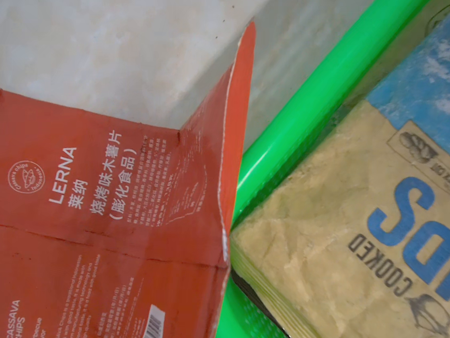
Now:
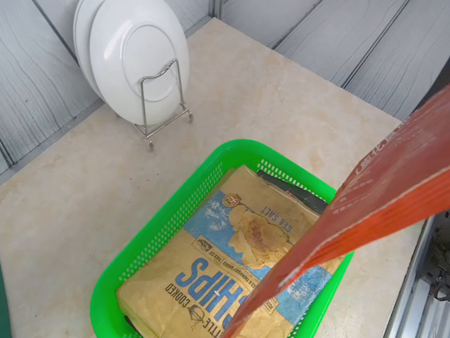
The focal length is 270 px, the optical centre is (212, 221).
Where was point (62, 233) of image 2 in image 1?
[92, 95]
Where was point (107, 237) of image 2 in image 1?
[179, 109]
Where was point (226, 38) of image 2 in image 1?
out of view
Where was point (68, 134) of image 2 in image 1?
out of view
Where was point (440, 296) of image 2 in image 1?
out of view
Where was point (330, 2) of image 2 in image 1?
out of view
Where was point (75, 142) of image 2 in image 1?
out of view
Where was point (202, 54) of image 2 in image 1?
out of view
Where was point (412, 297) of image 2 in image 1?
out of view
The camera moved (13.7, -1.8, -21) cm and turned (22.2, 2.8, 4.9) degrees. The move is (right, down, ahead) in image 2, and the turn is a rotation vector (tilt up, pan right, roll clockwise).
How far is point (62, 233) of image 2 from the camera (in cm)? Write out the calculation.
Match in image 1: (92, 95)
Lens distortion: small, but non-square pixels can throw off triangulation
Estimated depth ≈ 46.3 cm
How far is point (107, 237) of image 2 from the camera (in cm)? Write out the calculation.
Match in image 1: (179, 109)
Lens distortion: small, but non-square pixels can throw off triangulation
Estimated depth ≈ 46.8 cm
